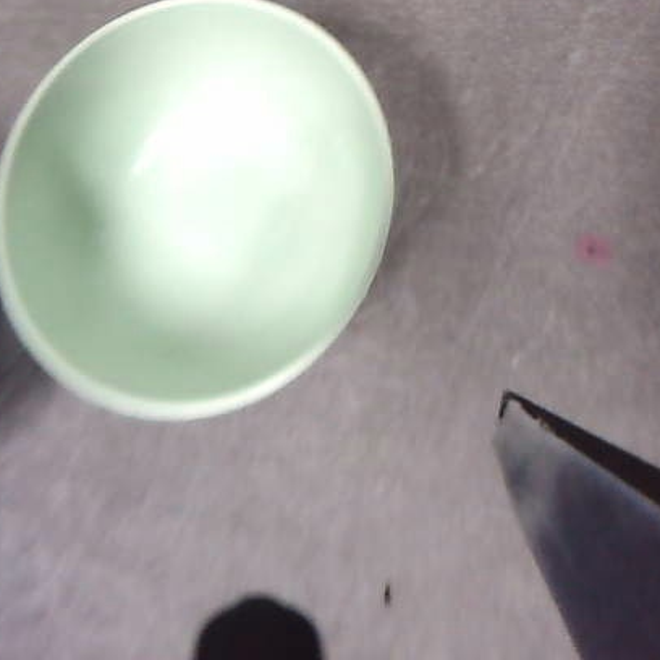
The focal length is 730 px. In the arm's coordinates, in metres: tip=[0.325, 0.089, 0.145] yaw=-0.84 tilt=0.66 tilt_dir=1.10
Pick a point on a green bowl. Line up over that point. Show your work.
Green bowl: pixel (194, 198)
Spot straight below the gripper: (345, 429)
Error right in the picture ≈ -0.057 m
Error up in the picture ≈ 0.090 m
Picture right, in the arm's axes = (cos(yaw), sin(yaw)) = (cos(-0.84), sin(-0.84)) = (0.667, -0.745)
Picture up, in the arm's axes = (-sin(yaw), cos(yaw)) = (0.745, 0.667)
Move = error right · picture right + error up · picture up = -0.057 · (0.667, -0.745) + 0.090 · (0.745, 0.667) = (0.029, 0.102) m
New position = tip + move = (0.325, 0.089) + (0.029, 0.102) = (0.354, 0.191) m
Distance to move = √(0.029² + 0.102²) = 0.106 m
Lined up before moving (within 0.02 m)? 0.106 ≥ 0.02, so no
